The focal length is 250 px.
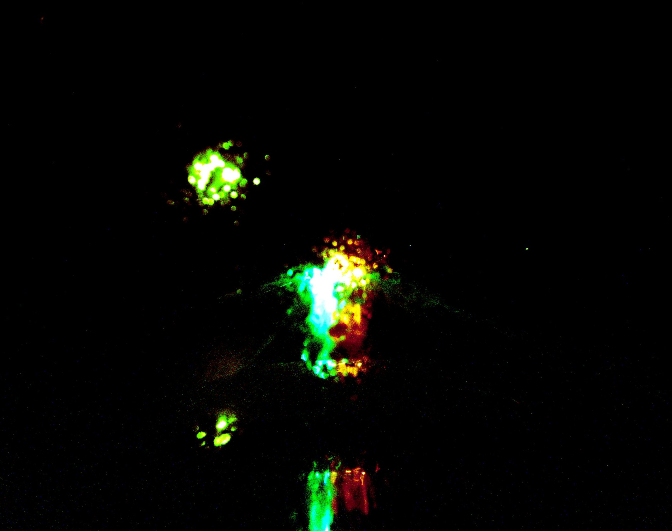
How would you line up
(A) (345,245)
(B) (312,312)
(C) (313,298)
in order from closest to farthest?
(B) (312,312), (C) (313,298), (A) (345,245)

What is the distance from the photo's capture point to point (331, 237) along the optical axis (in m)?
74.6

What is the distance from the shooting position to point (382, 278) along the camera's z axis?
2087 centimetres

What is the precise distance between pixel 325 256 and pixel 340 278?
60349 mm

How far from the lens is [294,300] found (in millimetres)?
10571

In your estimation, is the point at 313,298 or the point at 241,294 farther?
the point at 241,294

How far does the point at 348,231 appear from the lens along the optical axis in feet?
242

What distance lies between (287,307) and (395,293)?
220 inches

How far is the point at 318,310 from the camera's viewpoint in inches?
327

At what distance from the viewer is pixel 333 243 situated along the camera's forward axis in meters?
74.4

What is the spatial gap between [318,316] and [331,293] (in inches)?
230

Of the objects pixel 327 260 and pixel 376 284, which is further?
pixel 327 260

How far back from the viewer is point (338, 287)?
13504 mm

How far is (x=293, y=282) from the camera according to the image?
23.5 m

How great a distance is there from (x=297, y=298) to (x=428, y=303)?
564 cm

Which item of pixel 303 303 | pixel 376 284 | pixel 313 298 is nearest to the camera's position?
pixel 303 303

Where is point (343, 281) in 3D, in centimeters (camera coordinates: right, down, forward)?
(13, 90, 1335)

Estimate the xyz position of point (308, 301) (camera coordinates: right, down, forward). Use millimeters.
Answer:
(-1342, 1530, 10500)

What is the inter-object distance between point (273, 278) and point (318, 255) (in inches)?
1490

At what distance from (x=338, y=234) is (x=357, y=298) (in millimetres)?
63674

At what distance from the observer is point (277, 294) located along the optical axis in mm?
13168

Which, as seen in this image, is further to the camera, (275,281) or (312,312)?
(275,281)

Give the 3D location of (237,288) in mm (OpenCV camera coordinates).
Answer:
(-6636, 1581, 16108)
